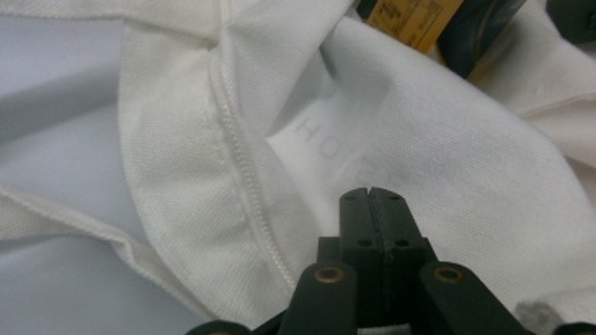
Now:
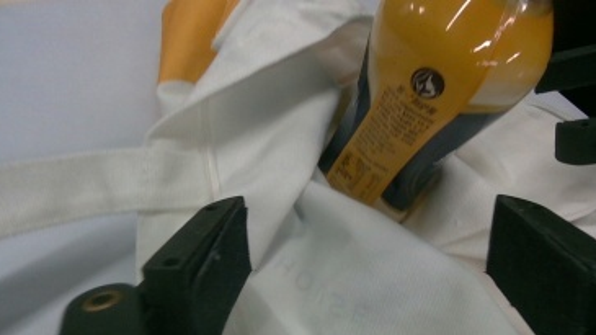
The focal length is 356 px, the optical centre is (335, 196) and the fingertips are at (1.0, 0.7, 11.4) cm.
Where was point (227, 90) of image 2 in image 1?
out of view
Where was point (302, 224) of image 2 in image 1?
[333, 81]
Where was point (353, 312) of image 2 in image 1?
[386, 181]
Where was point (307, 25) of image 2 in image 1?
out of view
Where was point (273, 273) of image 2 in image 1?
[293, 137]
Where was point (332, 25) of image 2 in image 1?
out of view
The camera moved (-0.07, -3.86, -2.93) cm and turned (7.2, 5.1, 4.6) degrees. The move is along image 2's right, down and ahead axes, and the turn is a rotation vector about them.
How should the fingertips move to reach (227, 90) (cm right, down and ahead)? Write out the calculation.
In image 1: out of view, so can't triangulate
Depth: about 14.7 cm
Right of the camera = (x - centre x) * depth / focal length = (227 - 335) * 14.7 / 356 = -4.5 cm
Down from the camera = (y - centre y) * depth / focal length = (90 - 196) * 14.7 / 356 = -4.4 cm
From the fingertips = (right, down, depth) - fingertips = (-4.5, -4.4, 14.7) - (1.0, 0.7, 11.4) = (-5.5, -5.1, 3.3) cm
Between the fingers? no
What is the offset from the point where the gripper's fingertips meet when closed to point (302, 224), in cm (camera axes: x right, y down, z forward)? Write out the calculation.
In image 1: (333, 81)
Lens distortion: small
Without the rotation = (333, 81) rotated by (-7.2, -5.1, -4.6) degrees = (295, 130)
Shift in y = 130 - 224 = -94 px
Pixels from centre = 130 - 196 = -66 px
Depth = (focal length * move down - pixels from centre * move ahead) / shift = (356 * (-3.86) - (-66) * (-2.93)) / (-94) = (-1374.16 - 193.38) / (-94) = -1567.54 / (-94) = 16.7 cm
Right of the camera = (x - centre x) * depth / focal length = (302 - 335) * 16.7 / 356 = -1.5 cm
Down from the camera = (y - centre y) * depth / focal length = (224 - 196) * 16.7 / 356 = 1.3 cm
From the fingertips = (right, down, depth) - fingertips = (-1.5, 1.3, 16.7) - (1.0, 0.7, 11.4) = (-2.5, 0.6, 5.3) cm
Between the fingers? no
